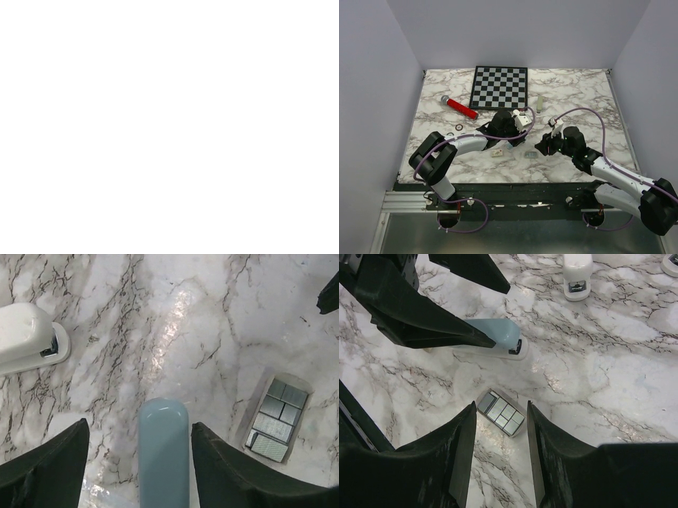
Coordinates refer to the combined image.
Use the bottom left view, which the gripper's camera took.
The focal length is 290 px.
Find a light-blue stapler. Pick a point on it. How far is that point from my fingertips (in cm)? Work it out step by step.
Where the fingertips would meet: at (139, 429), depth ≈ 14.9 cm
Light-blue stapler: at (162, 492), depth ≈ 14.8 cm
Ahead = object depth - fingertip depth = 14.8 - 14.9 = -0.1 cm
Right of the fingertips ≈ 1.2 cm
Down from the fingertips ≈ 3.3 cm
Distance = √(ahead² + right² + down²) = √((-0.1)² + 1.2² + 3.3²) = 3.5 cm
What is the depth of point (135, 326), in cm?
21.5
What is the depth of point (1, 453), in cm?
20.6
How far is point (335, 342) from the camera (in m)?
0.210
